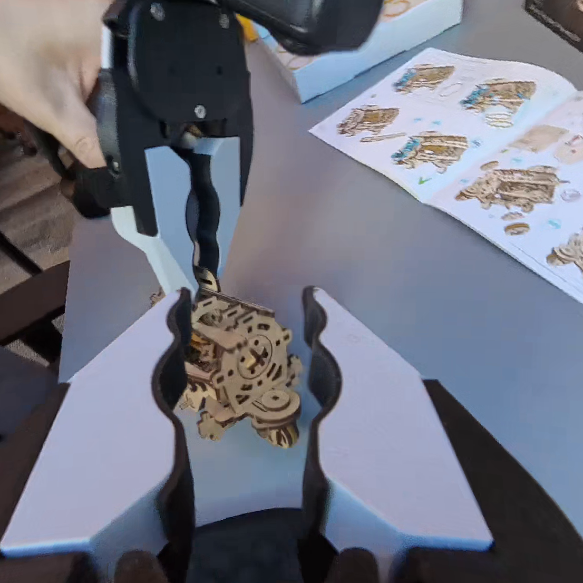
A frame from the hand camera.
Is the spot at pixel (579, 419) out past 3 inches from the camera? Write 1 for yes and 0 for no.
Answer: 1
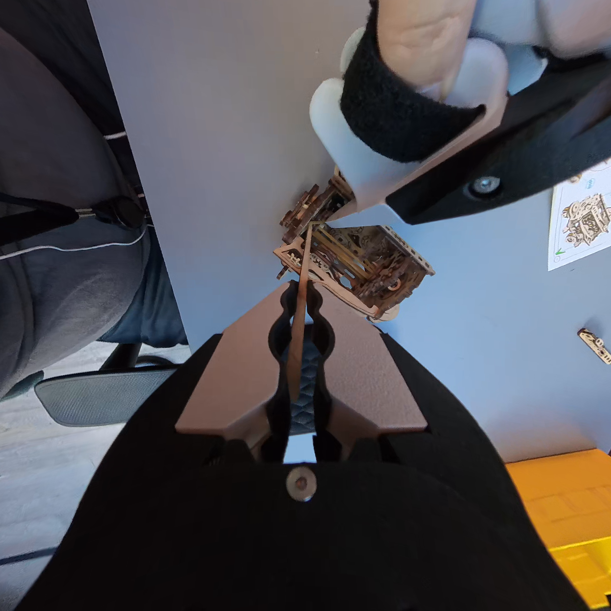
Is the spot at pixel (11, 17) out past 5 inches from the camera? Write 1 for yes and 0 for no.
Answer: 1
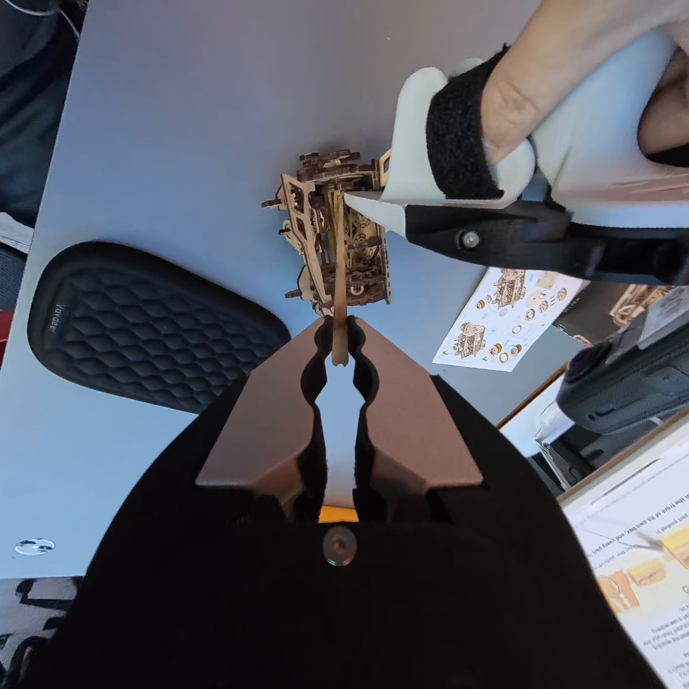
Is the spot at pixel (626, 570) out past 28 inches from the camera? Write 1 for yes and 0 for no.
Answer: 0
